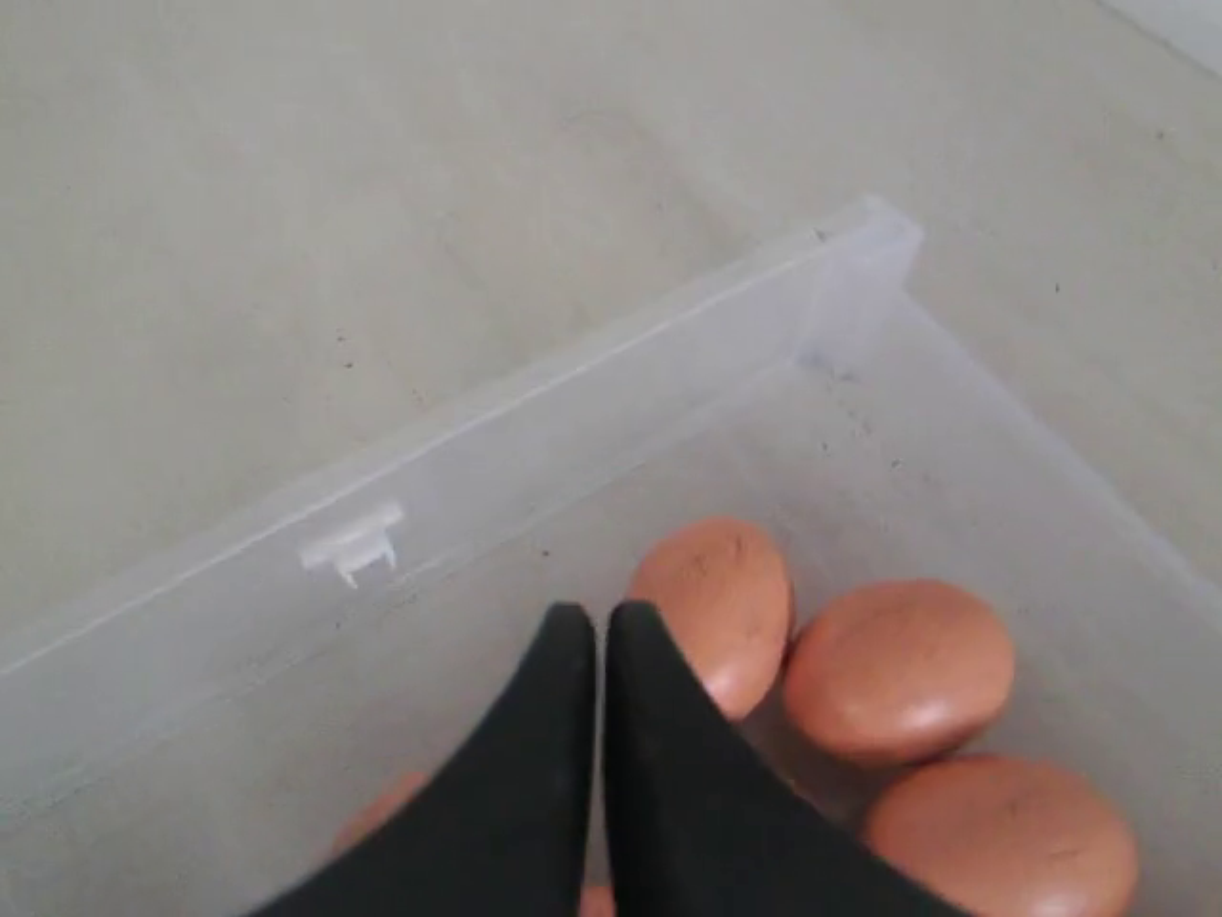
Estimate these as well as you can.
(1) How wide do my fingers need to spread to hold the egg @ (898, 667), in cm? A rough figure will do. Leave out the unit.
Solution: 5
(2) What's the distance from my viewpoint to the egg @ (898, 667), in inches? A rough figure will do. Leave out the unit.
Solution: 9
